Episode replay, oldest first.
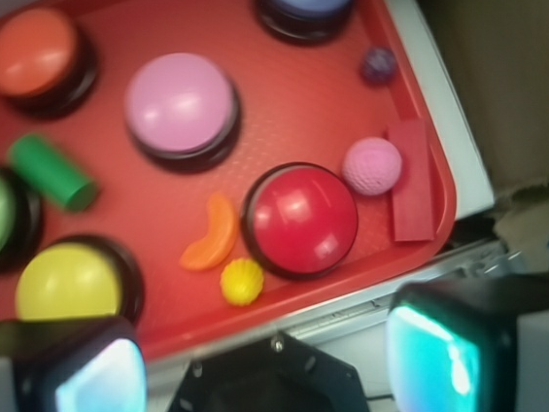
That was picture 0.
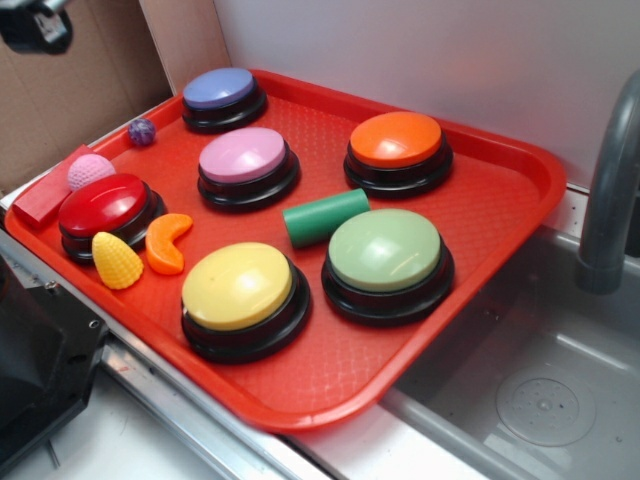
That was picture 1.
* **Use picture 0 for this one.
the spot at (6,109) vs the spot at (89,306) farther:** spot at (6,109)
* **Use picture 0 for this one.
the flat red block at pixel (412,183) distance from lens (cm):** 23.9
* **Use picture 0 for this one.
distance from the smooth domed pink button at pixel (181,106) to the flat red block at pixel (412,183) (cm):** 17.5
